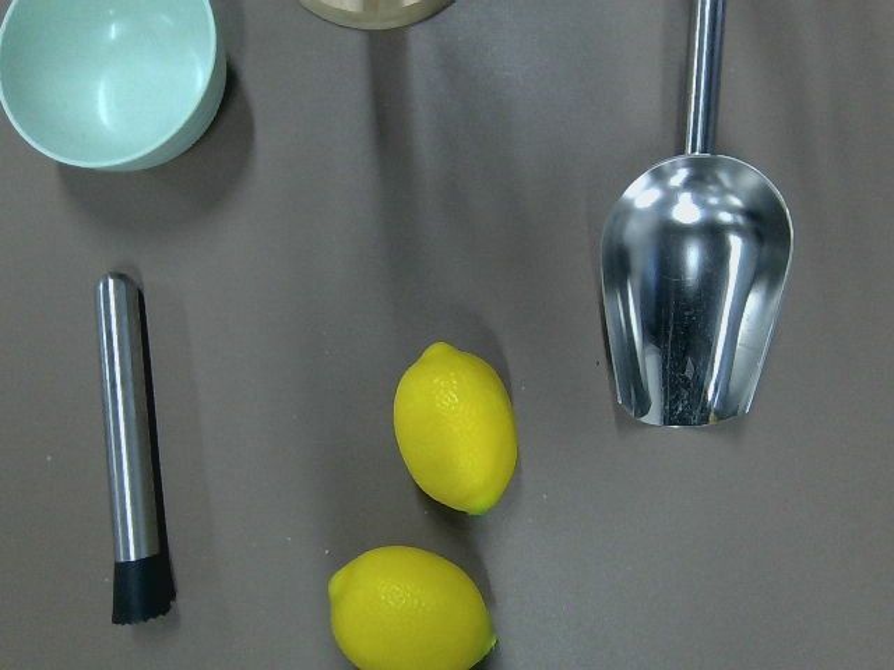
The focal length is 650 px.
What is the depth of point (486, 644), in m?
0.339
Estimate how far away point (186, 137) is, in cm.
37.7
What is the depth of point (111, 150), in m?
0.400
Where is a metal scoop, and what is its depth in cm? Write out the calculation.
Pixel: (696, 236)
Edge pixels: (611, 212), (787, 212)
Apparent size = 787 - 611 = 176 px
Actual size ≈ 8.8 cm
Depth = focal length * actual size / apparent size = 650 * 8.8 / 176 = 32.5 cm
